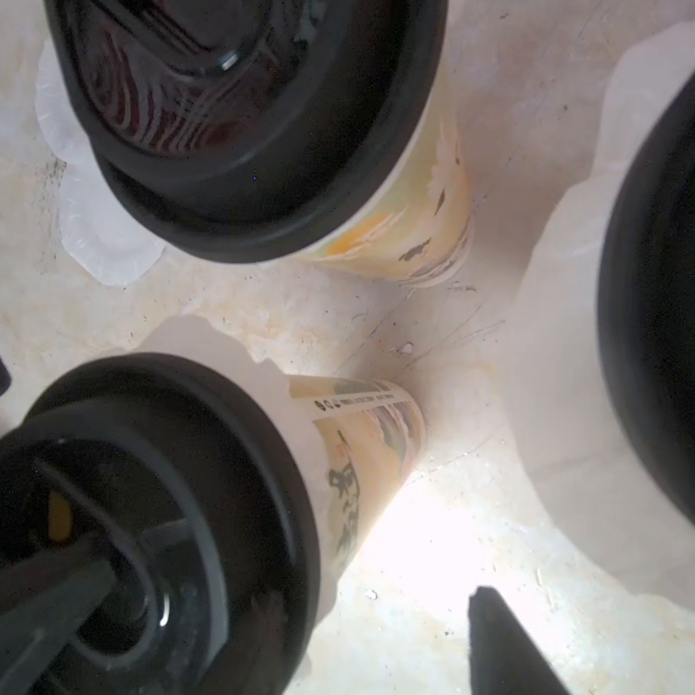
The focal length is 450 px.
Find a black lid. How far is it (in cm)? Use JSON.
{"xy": [250, 93], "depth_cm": 8.3}
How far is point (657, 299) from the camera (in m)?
0.07
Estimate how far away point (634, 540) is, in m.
0.08
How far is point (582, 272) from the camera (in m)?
0.08
